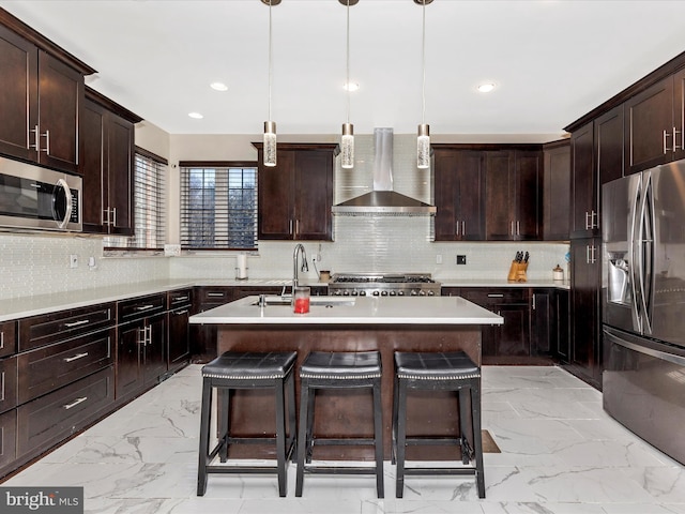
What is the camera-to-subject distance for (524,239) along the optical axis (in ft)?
15.6

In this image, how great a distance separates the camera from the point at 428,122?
449cm

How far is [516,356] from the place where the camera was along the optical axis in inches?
178

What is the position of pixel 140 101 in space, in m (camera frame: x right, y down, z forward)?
(-1.93, -1.49, 3.95)

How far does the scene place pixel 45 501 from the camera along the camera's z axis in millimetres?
2150

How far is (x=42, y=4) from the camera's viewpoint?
2.38 metres

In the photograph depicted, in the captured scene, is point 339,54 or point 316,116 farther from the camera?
point 316,116

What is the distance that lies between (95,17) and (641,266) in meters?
3.78

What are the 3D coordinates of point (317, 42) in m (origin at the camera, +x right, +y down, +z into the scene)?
(-0.17, -1.45, 2.79)

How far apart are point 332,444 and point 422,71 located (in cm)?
275

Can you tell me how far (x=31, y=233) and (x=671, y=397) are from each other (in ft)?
13.8

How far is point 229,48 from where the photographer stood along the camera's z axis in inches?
115

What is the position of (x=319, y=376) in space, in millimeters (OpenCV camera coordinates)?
(-114, 591, 2047)

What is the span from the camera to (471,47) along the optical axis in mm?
2854

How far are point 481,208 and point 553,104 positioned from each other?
4.26ft

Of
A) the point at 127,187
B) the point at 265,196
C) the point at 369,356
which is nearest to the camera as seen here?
the point at 369,356

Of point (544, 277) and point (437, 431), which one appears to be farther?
point (544, 277)

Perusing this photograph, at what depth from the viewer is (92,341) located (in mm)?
2963

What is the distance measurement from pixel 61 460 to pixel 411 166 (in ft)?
14.1

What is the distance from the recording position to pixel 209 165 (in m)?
5.11

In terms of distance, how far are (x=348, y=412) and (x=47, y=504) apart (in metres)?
1.63

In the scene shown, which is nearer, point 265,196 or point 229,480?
point 229,480

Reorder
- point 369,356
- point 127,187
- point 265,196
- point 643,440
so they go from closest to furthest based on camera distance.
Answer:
point 369,356 < point 643,440 < point 127,187 < point 265,196
